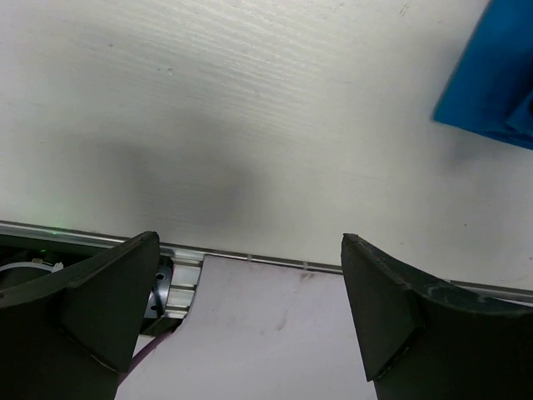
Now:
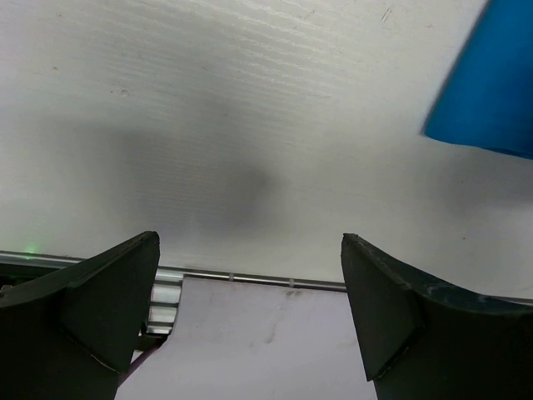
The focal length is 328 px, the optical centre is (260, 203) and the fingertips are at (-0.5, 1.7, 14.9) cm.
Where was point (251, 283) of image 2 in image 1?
[267, 264]
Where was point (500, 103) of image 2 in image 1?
[499, 91]
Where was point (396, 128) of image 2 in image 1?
[410, 112]
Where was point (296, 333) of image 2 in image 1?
[307, 320]
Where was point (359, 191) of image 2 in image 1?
[371, 174]
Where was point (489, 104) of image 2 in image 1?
[490, 91]
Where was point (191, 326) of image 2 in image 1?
[207, 309]
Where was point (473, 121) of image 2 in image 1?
[477, 106]
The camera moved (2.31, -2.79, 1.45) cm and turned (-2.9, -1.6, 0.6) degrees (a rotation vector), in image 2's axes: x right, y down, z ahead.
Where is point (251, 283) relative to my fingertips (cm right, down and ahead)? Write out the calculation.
In image 1: (267, 264)
Lens distortion: small
With the camera's turn undone = (267, 264) rotated by (2.9, 1.6, -0.6) degrees = (277, 247)
Shift in y = 247 − 283 = -36 px
Pixels from centre = 247 − 203 = 44 px
Depth = (focal length × move down − pixels from centre × move ahead) ÷ shift = (328 × (-2.79) − 44 × 1.45) ÷ (-36) = (-915.12 − 63.8) ÷ (-36) = -978.92 ÷ (-36) = 27.2 cm
Right of the camera = (x − centre x) × depth ÷ focal length = (251 − 260) × 27.2 ÷ 328 = -0.7 cm
Down from the camera = (y − centre y) × depth ÷ focal length = (283 − 203) × 27.2 ÷ 328 = 6.6 cm
From the fingertips = (right, down, depth) − fingertips = (-0.7, 6.6, 27.2) − (-0.5, 1.7, 14.9) = (-0.2, 4.9, 12.3) cm
Between the fingers? no
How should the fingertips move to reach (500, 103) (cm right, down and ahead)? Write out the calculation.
In image 1: (499, 91)
Lens distortion: small
With the camera's turn undone = (499, 91) rotated by (2.9, 1.6, -0.6) degrees = (517, 67)
Shift in y = 67 − 103 = -36 px
Pixels from centre = 67 − 203 = -136 px
Depth = (focal length × move down − pixels from centre × move ahead) ÷ shift = (328 × (-2.79) − (-136) × 1.45) ÷ (-36) = (-915.12 − (-197.2)) ÷ (-36) = -717.92 ÷ (-36) = 19.9 cm
Right of the camera ≈ 14.8 cm
Down from the camera ≈ -6.1 cm
From the fingertips = (right, down, depth) − fingertips = (14.8, -6.1, 19.9) − (-0.5, 1.7, 14.9) = (15.3, -7.8, 5.0) cm
Between the fingers? no
